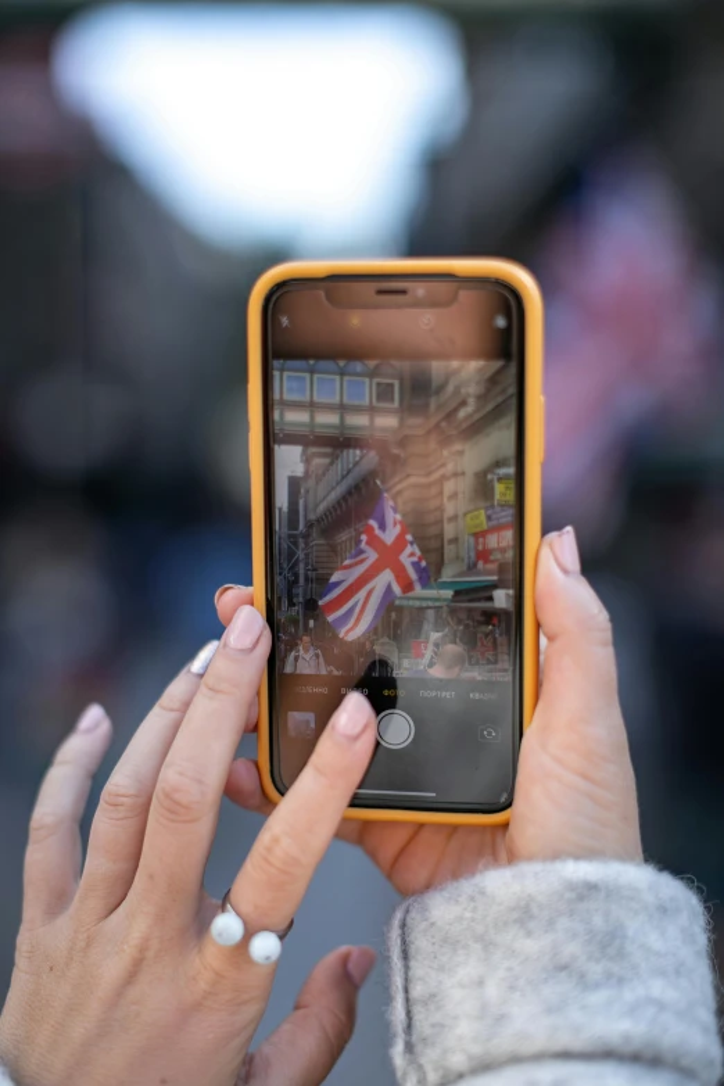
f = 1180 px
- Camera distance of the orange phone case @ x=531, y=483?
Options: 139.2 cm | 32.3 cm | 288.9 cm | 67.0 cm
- 32.3 cm
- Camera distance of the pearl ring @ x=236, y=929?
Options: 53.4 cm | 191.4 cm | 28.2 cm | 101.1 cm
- 28.2 cm
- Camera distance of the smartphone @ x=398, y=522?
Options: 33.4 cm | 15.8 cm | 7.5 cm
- 33.4 cm
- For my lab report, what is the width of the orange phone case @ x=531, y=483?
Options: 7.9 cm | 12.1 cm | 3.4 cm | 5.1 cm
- 7.9 cm
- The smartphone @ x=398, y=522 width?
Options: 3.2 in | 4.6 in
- 3.2 in
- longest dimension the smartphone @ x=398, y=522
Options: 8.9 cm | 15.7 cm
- 15.7 cm
